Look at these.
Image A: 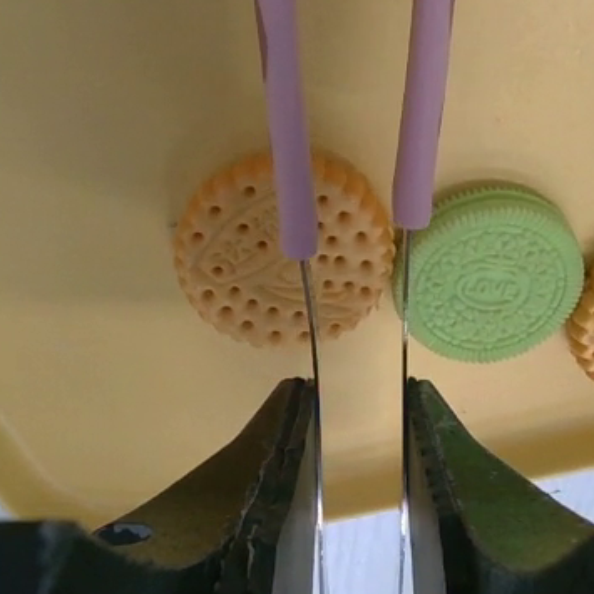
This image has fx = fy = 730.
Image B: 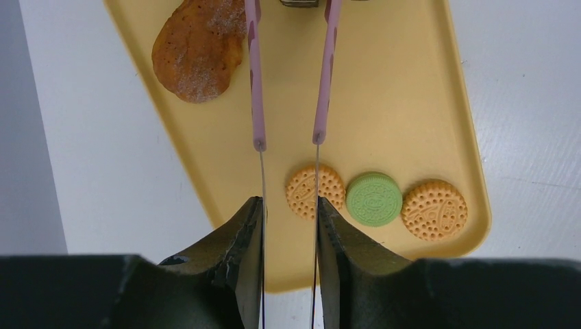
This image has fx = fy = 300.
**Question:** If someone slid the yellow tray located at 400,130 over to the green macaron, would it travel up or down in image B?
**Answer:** Down

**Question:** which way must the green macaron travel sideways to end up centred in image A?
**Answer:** Left

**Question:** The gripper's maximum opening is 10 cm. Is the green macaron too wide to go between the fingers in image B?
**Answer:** No

